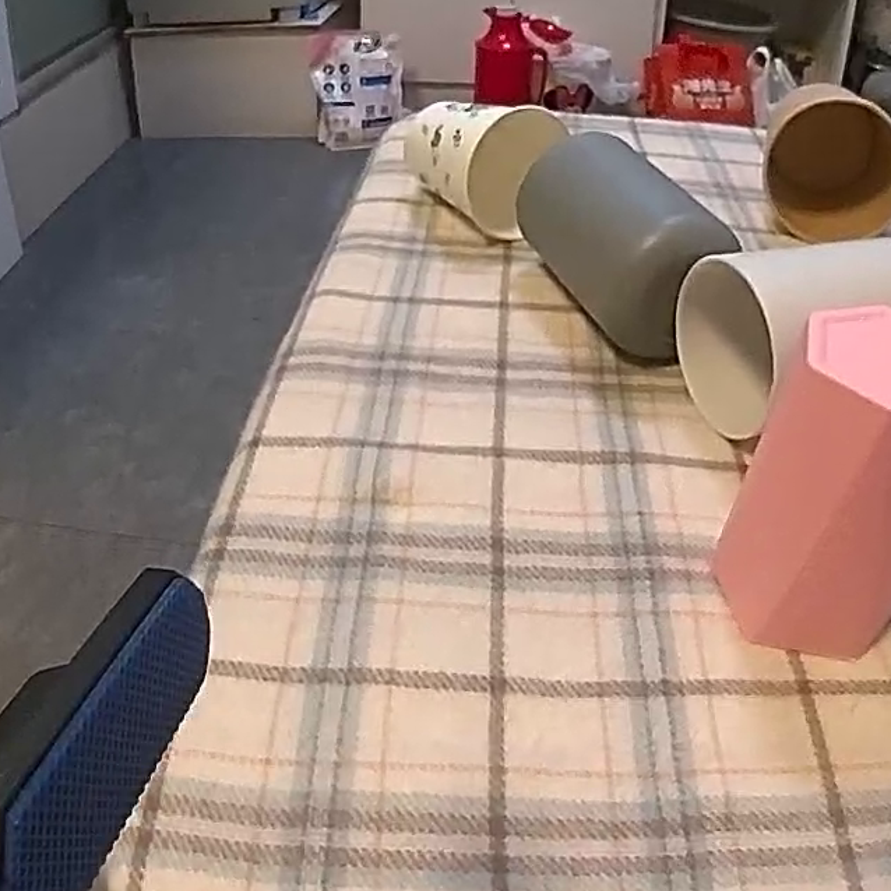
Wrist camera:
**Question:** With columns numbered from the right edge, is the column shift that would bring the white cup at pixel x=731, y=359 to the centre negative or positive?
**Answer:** Positive

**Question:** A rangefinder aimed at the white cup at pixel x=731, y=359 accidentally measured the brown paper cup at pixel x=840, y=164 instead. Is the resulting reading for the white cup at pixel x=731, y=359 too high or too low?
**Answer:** Too high

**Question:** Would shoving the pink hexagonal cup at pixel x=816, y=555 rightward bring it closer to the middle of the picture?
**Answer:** No

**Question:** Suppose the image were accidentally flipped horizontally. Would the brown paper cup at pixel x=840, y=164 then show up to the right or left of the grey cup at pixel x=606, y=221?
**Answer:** Left

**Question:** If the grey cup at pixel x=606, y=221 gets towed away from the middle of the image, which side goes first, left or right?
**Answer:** Right

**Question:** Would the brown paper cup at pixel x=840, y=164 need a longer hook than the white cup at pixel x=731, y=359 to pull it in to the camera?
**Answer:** Yes

